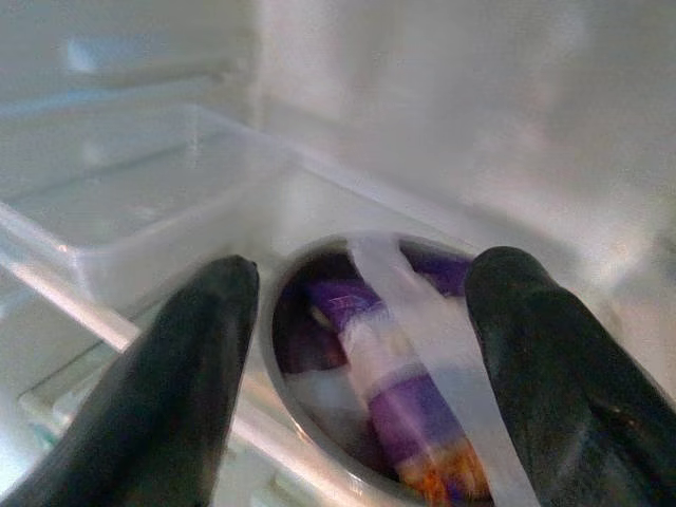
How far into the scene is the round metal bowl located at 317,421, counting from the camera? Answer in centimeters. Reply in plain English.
The round metal bowl located at 317,421 is at a depth of 14.3 cm.
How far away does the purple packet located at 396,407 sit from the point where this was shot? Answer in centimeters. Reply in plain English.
The purple packet located at 396,407 sits 13.4 cm from the camera.
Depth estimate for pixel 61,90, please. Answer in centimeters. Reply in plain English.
Relative to the camera, pixel 61,90 sits at a depth of 24.3 cm.
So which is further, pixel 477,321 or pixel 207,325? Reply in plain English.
Of the two, pixel 477,321 and pixel 207,325, the farther is pixel 477,321.
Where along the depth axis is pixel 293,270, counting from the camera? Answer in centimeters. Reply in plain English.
Seen from the camera, pixel 293,270 lies at a depth of 18.4 cm.
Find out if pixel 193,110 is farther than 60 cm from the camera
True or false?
false
